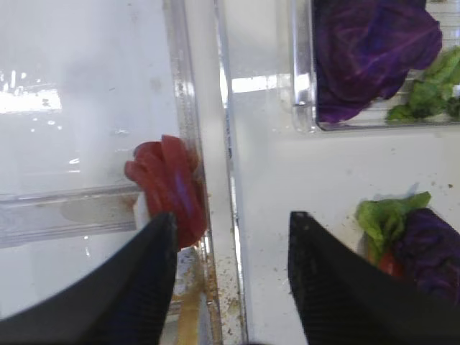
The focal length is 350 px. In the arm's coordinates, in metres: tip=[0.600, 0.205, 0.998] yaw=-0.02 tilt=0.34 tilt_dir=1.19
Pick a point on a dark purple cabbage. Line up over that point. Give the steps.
Dark purple cabbage: pixel (427, 251)
Where the gripper would land: (205, 180)
Error right in the picture ≈ 0.160 m
Error up in the picture ≈ -0.052 m
Picture right, in the arm's axes = (cos(yaw), sin(yaw)) = (cos(-0.02), sin(-0.02)) = (1.000, -0.020)
Picture up, in the arm's axes = (-sin(yaw), cos(yaw)) = (0.020, 1.000)
Move = error right · picture right + error up · picture up = 0.160 · (1.000, -0.020) + (-0.052) · (0.020, 1.000) = (0.159, -0.055) m
New position = tip + move = (0.600, 0.205) + (0.159, -0.055) = (0.759, 0.150) m
Length of the move = √(0.159² + (-0.055)²) = 0.168 m
Lined up already (within 0.02 m)? 0.168 ≥ 0.02, so no
